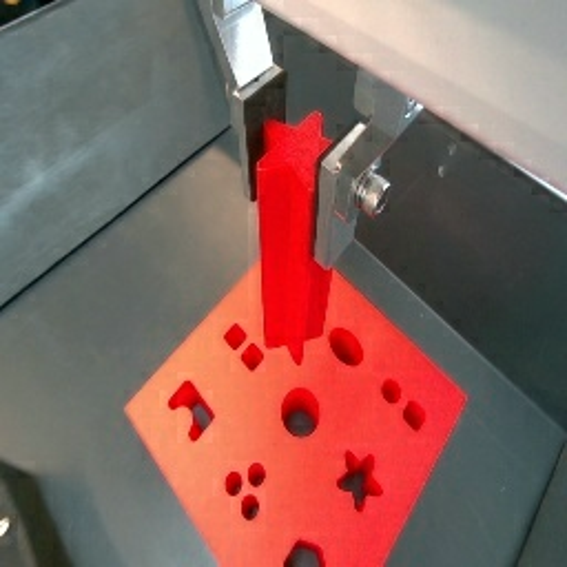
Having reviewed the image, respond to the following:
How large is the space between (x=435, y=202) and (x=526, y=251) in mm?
87

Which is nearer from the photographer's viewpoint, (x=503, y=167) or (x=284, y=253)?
(x=284, y=253)

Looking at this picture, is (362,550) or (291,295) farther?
(362,550)

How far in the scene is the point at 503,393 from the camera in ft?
1.23

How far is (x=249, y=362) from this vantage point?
1.164ft

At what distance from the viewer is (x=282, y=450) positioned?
0.30 meters

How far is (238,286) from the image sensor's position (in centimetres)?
37.4

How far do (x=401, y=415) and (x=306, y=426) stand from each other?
0.09 m

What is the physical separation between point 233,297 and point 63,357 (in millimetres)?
210

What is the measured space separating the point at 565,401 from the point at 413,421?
0.16 m

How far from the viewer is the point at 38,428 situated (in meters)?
0.36

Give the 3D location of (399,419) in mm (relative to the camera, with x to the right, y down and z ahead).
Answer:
(112, 93, 314)

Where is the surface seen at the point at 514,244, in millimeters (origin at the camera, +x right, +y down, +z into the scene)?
(220, -27, 316)

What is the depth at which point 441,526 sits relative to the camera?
12.61 inches

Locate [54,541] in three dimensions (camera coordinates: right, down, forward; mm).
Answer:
(-198, 173, 305)

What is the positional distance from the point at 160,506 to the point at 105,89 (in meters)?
0.41

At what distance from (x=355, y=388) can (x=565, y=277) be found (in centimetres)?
19.5

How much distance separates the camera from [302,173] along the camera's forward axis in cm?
11.9

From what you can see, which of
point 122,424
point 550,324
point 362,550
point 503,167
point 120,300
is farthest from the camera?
point 120,300

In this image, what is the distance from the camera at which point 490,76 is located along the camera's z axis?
0.06 meters

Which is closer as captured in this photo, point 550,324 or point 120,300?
point 550,324

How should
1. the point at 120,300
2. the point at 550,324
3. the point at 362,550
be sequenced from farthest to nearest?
the point at 120,300 → the point at 550,324 → the point at 362,550

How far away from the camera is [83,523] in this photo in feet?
1.06
